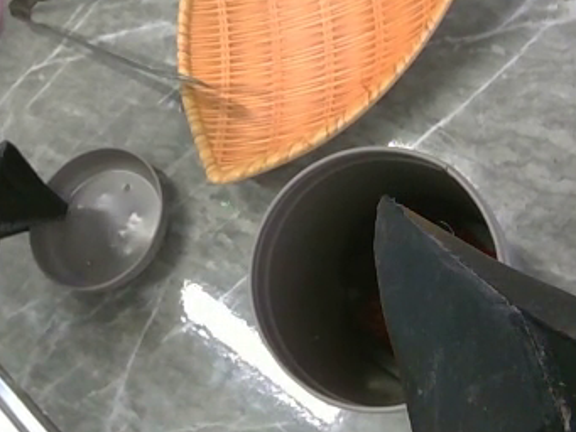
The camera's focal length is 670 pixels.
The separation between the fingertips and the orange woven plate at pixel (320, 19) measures 35 cm.
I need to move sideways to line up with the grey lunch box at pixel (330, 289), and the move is 7 cm right.
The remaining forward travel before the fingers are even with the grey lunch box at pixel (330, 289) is 9 cm.
